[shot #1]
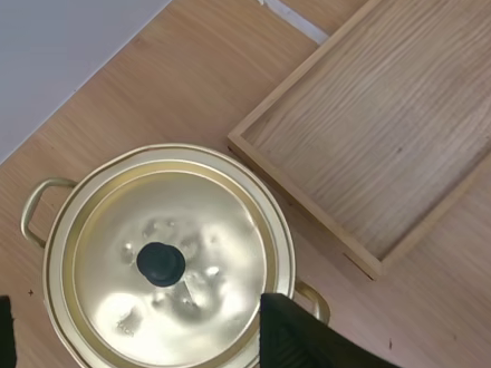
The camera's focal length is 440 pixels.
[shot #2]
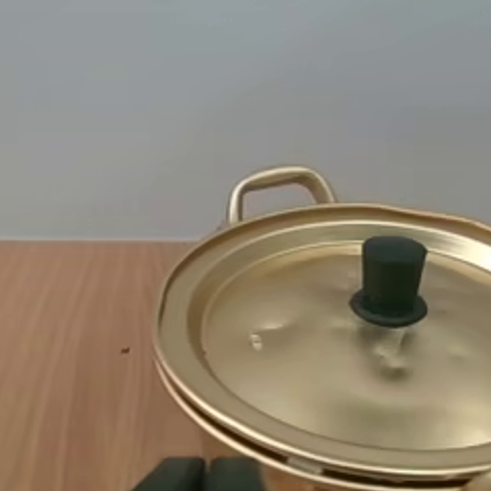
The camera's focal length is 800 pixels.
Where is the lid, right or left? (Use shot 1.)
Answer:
left
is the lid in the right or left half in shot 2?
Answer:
right
